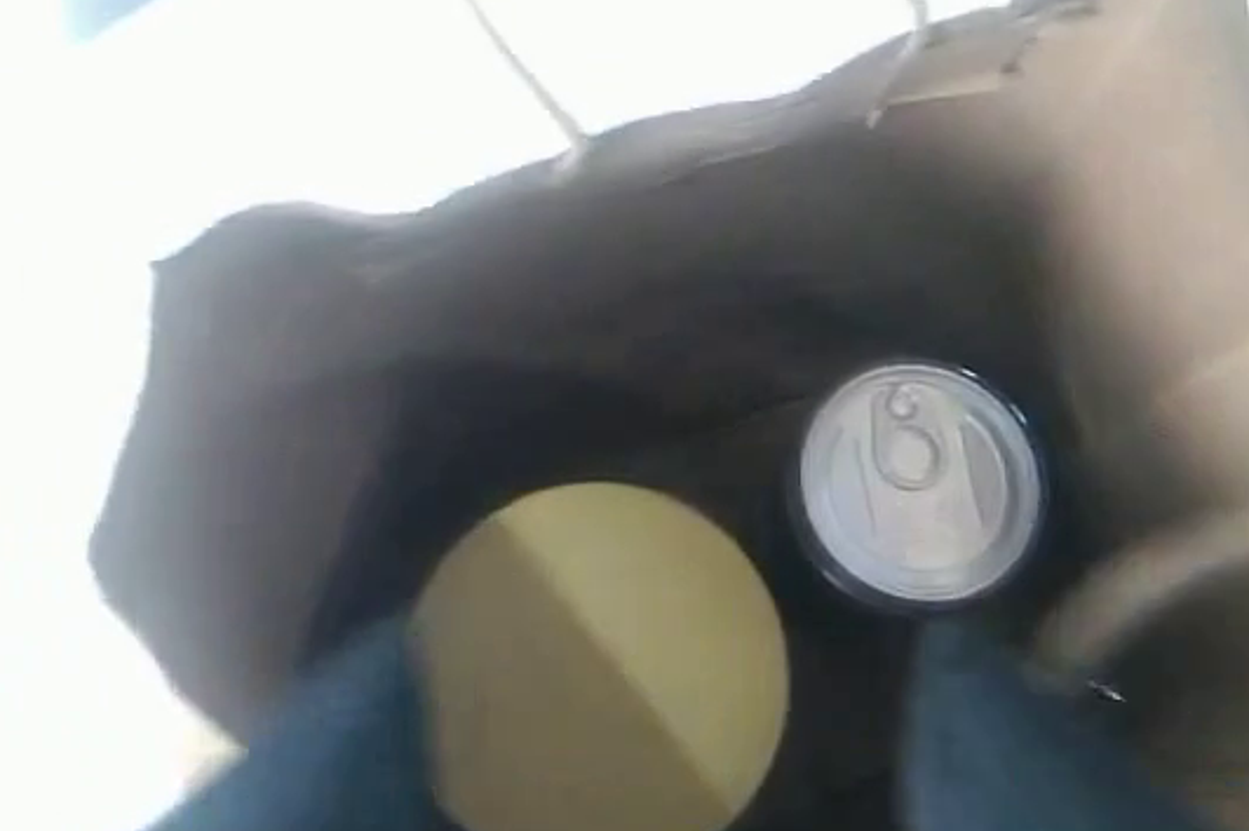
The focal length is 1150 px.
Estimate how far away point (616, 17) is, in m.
0.508
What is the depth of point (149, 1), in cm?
52.1
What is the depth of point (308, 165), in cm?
49.3
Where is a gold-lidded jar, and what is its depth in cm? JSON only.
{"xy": [597, 679], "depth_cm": 27.4}
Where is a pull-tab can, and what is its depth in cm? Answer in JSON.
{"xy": [923, 482], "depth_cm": 32.6}
